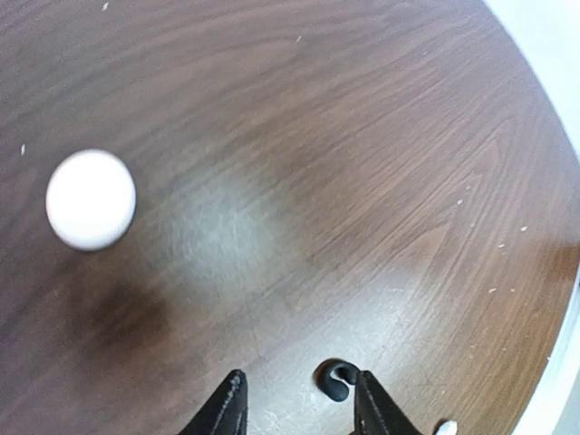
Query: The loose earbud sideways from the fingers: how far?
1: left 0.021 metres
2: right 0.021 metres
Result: 2
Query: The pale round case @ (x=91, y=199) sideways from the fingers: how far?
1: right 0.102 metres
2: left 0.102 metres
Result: 2
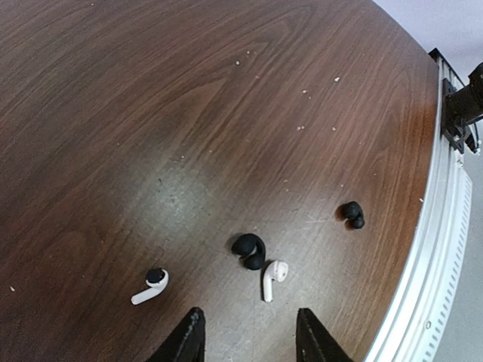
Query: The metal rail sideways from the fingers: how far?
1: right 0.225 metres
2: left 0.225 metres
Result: 1
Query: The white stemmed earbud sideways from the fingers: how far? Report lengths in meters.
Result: Right 0.017 metres.
